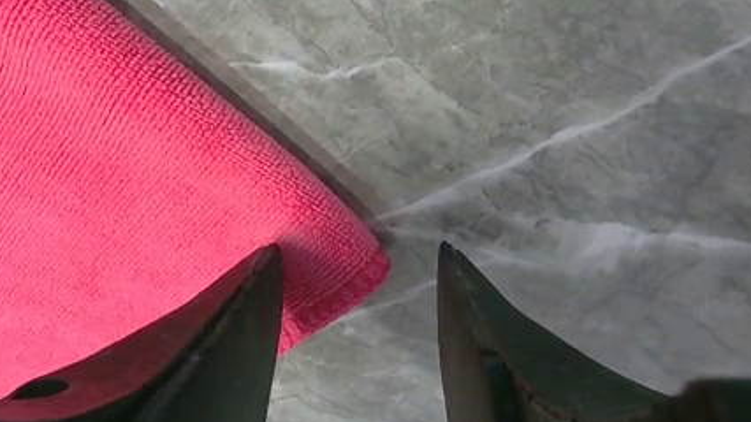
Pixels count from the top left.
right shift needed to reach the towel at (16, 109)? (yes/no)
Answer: no
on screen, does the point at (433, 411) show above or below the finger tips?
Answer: The point at (433, 411) appears below the finger tips in the image.
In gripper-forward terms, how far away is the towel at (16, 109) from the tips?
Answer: The towel at (16, 109) is 2.0 cm ahead.
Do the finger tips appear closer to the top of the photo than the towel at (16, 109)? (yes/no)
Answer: No.
